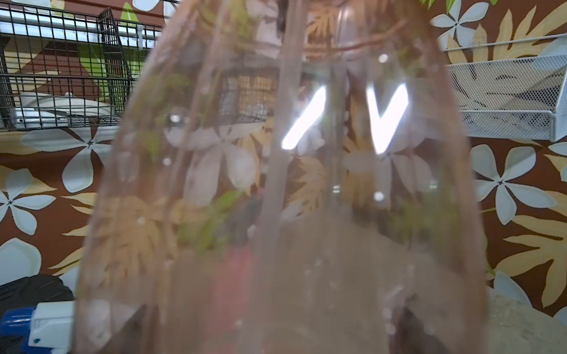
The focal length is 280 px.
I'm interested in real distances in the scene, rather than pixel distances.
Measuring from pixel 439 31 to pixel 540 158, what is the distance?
299 mm

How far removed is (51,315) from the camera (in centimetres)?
18.3

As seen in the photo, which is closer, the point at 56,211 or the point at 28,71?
the point at 28,71

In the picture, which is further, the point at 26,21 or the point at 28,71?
the point at 28,71

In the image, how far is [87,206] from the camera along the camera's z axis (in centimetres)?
46.4

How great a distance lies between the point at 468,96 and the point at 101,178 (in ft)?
2.30

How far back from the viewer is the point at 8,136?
1.238 feet

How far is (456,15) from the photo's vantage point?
574 millimetres

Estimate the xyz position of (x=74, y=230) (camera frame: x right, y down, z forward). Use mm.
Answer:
(-345, 81, 460)

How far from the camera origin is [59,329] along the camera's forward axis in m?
0.18

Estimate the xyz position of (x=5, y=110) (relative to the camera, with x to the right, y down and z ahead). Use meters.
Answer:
(-0.271, -0.061, 0.264)

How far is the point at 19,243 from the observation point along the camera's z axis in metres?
0.42

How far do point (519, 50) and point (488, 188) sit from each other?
0.805 ft

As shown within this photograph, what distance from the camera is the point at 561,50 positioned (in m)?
0.47

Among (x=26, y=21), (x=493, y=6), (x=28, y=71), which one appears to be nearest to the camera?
(x=26, y=21)

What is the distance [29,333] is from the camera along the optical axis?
178 mm

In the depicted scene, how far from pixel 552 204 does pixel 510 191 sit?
0.06 metres

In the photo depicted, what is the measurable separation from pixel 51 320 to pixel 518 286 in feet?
2.44

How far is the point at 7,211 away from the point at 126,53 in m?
0.27

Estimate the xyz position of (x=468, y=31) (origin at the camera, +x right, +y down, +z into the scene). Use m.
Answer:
(0.366, -0.271, 0.563)

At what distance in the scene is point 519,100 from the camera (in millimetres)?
519

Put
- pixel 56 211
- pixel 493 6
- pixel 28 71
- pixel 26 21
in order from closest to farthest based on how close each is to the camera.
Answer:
pixel 26 21 < pixel 28 71 < pixel 56 211 < pixel 493 6
